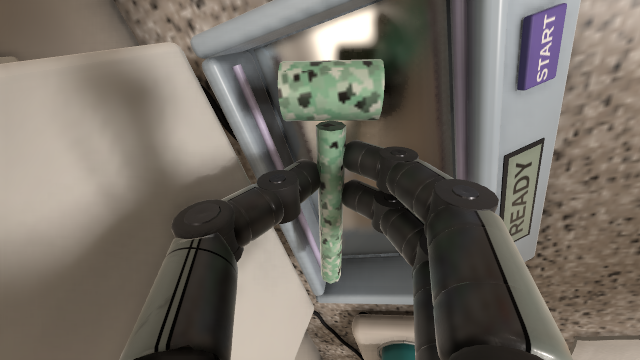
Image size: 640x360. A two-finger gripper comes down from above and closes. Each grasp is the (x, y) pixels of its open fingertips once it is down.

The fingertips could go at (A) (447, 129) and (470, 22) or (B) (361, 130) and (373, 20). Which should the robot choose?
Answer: B

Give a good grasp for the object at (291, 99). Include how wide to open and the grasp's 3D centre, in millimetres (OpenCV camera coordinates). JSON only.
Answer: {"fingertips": [[337, 126], [340, 26]], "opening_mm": 44, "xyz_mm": [9, -47, 114]}

